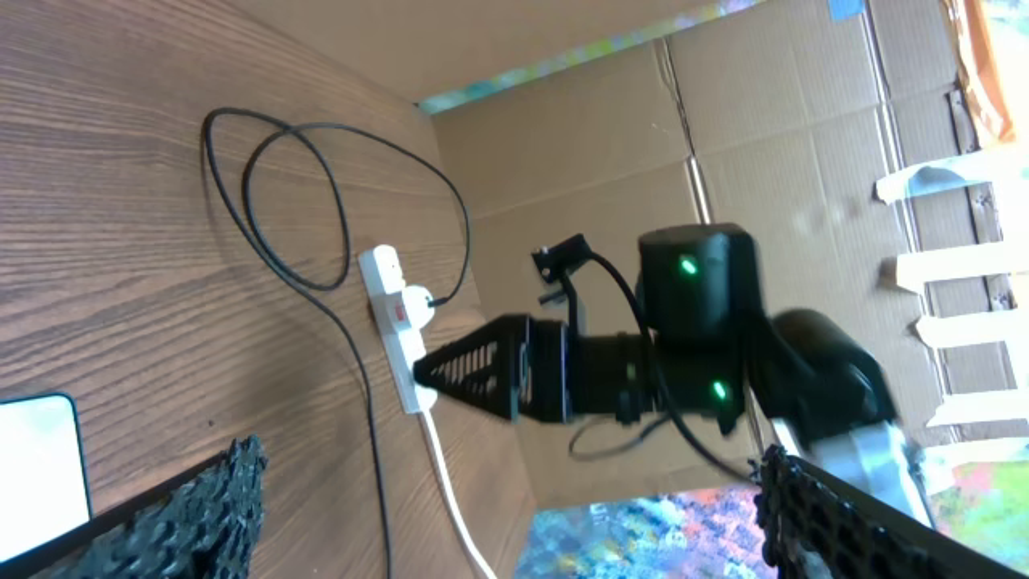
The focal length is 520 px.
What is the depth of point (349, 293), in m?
0.581
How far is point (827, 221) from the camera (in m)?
0.894
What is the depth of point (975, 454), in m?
0.904
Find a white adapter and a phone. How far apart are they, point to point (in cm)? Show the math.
White adapter: at (402, 311), depth ~ 59.6 cm
Phone: at (44, 488), depth ~ 26.0 cm
Difference across the image ~ 13.2 cm
Depth difference = 59.6 - 26.0 = 33.6 cm
Distance = sqrt(difference across the image**2 + depth difference**2) = sqrt(13.2**2 + 33.6**2) = 36.1 cm
